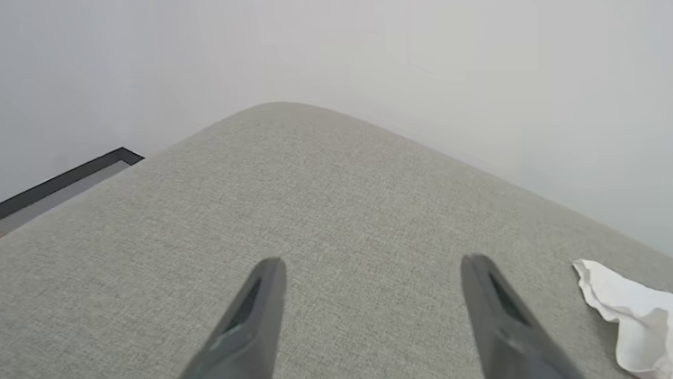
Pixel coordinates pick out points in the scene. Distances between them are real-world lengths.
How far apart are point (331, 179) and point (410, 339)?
0.164 metres

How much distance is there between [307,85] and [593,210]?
467 millimetres

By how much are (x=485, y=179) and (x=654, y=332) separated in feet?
0.725

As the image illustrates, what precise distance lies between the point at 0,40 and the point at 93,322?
0.580 metres

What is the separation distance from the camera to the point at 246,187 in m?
0.342

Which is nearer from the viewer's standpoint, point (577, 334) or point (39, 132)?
point (577, 334)

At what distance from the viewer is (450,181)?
418 millimetres

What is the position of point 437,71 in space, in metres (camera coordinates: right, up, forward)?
(0.139, 0.162, 0.607)

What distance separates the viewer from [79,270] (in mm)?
251

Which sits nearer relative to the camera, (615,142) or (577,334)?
(577,334)

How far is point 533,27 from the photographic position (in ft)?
1.752

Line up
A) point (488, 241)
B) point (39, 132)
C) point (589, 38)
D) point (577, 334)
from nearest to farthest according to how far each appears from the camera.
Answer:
point (577, 334) < point (488, 241) < point (589, 38) < point (39, 132)

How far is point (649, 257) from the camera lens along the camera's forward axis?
0.387 metres

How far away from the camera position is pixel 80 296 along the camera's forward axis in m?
0.237

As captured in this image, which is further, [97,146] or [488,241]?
[97,146]

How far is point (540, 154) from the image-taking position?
1.977ft

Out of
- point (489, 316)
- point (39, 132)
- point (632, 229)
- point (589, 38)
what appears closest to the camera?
point (489, 316)

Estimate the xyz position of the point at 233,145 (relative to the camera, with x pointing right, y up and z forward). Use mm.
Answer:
(-91, 38, 401)

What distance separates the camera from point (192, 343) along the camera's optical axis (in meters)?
0.224

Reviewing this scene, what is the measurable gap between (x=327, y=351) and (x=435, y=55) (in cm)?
47.4

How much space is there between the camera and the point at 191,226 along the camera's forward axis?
29.4cm

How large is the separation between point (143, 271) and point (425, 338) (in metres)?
0.164

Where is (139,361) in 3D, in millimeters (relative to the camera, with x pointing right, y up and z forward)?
(-93, -82, 213)
